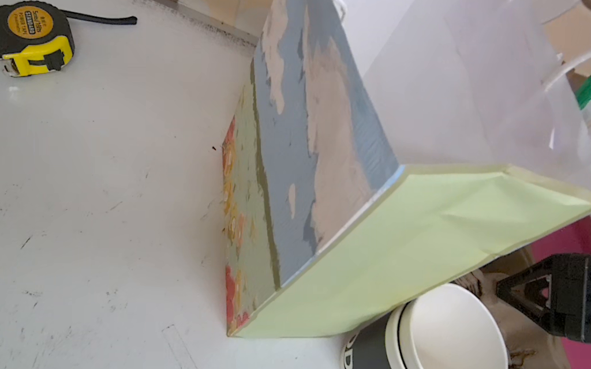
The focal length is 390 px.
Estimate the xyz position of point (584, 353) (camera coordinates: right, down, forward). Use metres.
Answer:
(0.319, 0.178, 0.444)

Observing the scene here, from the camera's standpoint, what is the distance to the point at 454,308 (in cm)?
30.8

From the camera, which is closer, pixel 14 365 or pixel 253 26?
pixel 14 365

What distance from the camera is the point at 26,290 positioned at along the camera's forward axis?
0.965 ft

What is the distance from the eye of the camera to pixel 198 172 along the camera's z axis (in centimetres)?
41.8

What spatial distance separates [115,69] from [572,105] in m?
0.42

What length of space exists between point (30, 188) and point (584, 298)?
494mm

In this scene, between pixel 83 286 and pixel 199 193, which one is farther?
pixel 199 193

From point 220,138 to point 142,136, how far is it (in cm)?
8.7

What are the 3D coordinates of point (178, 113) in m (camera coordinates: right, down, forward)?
(-0.137, -0.074, 0.446)

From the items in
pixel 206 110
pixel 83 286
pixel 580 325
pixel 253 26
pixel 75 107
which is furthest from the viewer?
pixel 253 26

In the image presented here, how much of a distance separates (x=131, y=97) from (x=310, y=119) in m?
0.29

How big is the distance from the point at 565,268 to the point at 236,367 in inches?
11.89

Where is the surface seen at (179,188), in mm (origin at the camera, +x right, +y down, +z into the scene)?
(-123, 5, 399)

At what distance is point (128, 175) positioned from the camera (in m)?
0.38

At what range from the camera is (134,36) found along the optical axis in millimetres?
477

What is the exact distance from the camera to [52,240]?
1.058ft

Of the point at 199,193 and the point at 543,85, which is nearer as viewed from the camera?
the point at 543,85

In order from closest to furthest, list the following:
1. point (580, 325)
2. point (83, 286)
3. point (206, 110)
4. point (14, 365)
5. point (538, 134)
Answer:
point (538, 134) → point (14, 365) → point (83, 286) → point (580, 325) → point (206, 110)

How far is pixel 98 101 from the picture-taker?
1.352 feet

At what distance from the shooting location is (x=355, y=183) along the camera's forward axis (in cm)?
16.1

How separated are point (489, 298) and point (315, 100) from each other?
324 millimetres

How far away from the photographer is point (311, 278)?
21.8 centimetres
